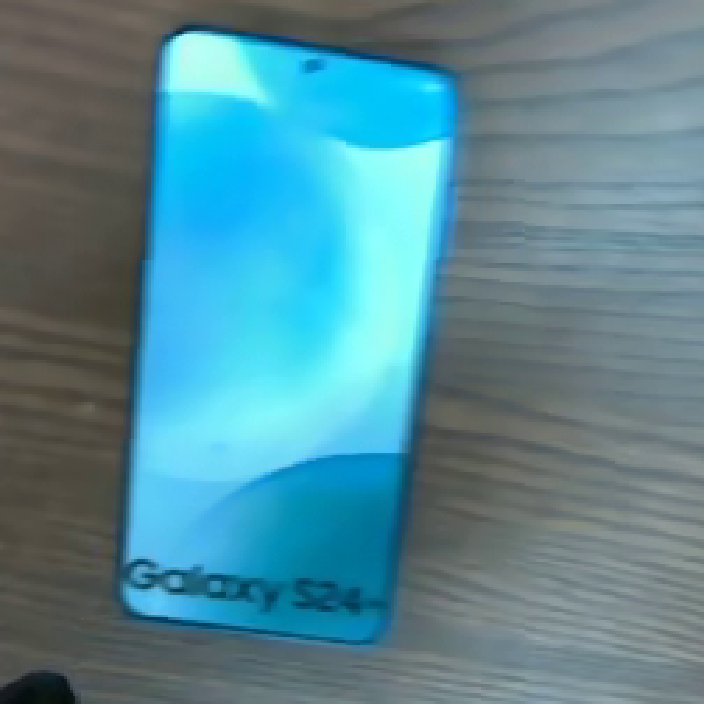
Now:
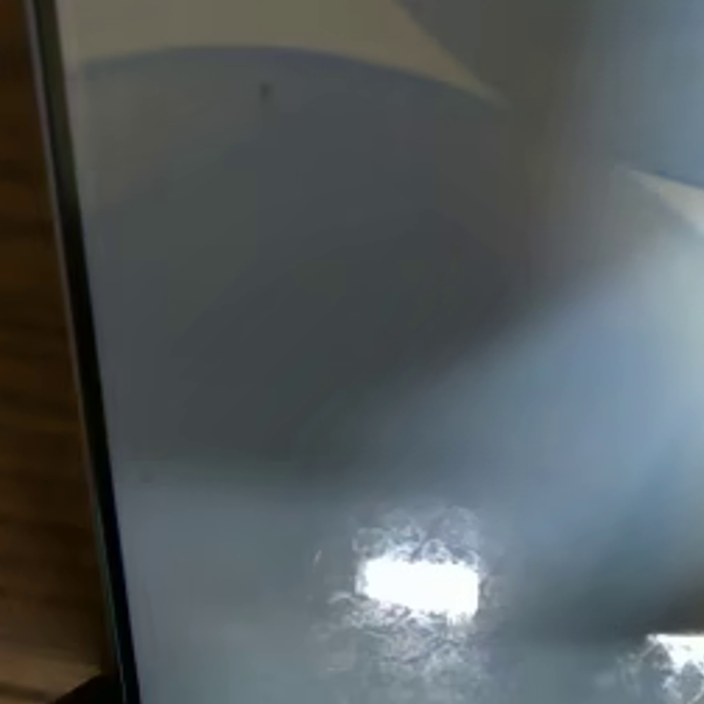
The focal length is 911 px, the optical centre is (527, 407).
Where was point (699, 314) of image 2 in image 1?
[349, 176]
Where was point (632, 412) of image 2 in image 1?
[330, 208]
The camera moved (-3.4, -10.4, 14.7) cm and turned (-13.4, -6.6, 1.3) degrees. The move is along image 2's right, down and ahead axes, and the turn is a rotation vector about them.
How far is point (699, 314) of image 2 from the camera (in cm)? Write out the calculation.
In image 1: (349, 176)
Lens distortion: small
Corrected for the turn = (349, 176) rotated by (13.4, 6.6, -1.3) degrees = (437, -60)
Disparity in y = -60 - 314 = -374 px
Pixels from centre = -60 - 407 = -467 px
Depth = (focal length * move down - pixels from centre * move ahead) / disparity = (911 * (-10.4) - (-467) * 14.7) / (-374) = (-9474.4 - (-6864.9)) / (-374) = -2609.5 / (-374) = 7.0 cm
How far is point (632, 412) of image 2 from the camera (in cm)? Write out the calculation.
In image 1: (330, 208)
Lens distortion: small
Corrected for the turn = (330, 208) rotated by (13.4, 6.6, -1.3) degrees = (419, -22)
Disparity in y = -22 - 412 = -434 px
Pixels from centre = -22 - 407 = -429 px
Depth = (focal length * move down - pixels from centre * move ahead) / disparity = (911 * (-10.4) - (-429) * 14.7) / (-434) = (-9474.4 - (-6306.3)) / (-434) = -3168.1 / (-434) = 7.3 cm
